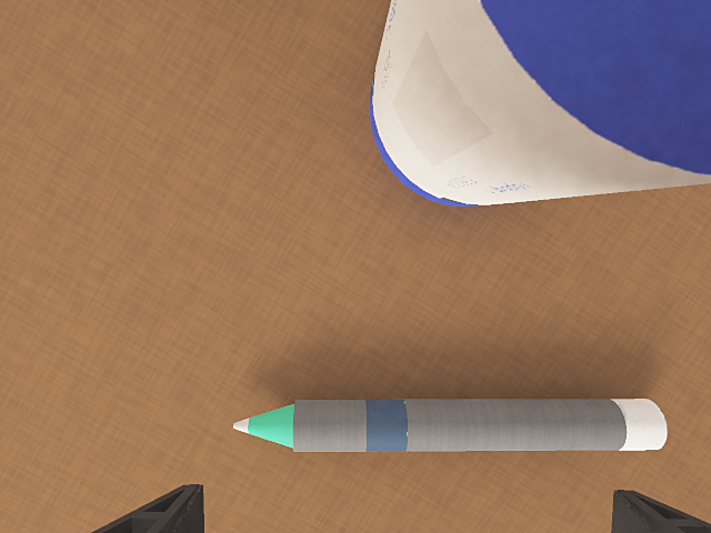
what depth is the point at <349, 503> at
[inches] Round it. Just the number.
6

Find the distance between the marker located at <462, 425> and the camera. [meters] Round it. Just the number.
0.14

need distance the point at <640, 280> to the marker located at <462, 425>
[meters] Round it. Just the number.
0.08

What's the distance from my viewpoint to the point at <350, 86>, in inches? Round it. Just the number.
6

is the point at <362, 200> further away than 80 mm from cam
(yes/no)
yes

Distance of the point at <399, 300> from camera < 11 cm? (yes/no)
no

